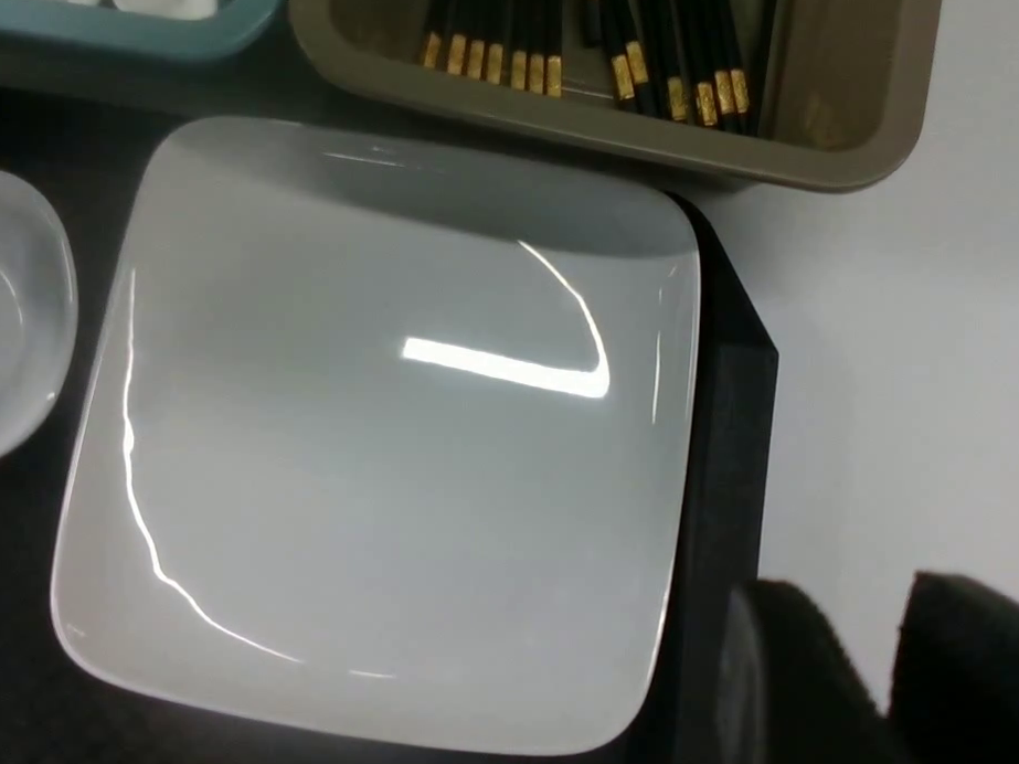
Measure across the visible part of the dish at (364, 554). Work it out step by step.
True size ≈ 23.2 cm
Opposite edges: (91, 390), (681, 488)
Apparent size = √((681 - 91)² + (488 - 390)²) = 598 px
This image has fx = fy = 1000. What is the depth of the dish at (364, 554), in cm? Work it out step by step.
Distance from the camera = focal length × true size / apparent size = 1000 × 23.2 / 598 = 38.8 cm
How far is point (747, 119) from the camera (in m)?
0.419
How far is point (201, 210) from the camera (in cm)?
40.6
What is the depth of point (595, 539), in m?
0.389
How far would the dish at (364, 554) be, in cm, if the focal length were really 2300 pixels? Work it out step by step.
Distance from the camera = focal length × true size / apparent size = 2300 × 23.2 / 598 = 89.2 cm
